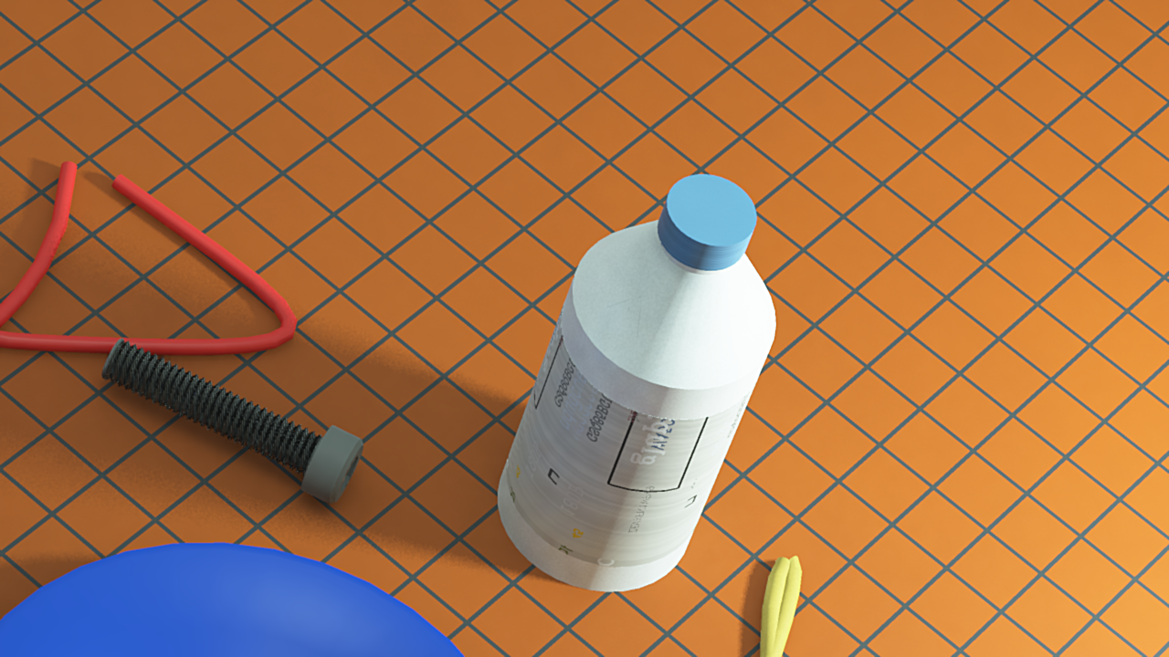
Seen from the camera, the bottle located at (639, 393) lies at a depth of 1.64 meters.
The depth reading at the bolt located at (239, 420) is 1.71 meters.
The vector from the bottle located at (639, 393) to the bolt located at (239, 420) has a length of 0.15 meters.
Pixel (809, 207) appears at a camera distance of 1.86 meters.
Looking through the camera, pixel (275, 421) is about 1.71 meters away.
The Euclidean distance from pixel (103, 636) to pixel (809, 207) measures 0.35 meters.
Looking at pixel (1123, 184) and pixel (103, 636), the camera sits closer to pixel (103, 636).
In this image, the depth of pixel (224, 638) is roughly 1.67 meters.
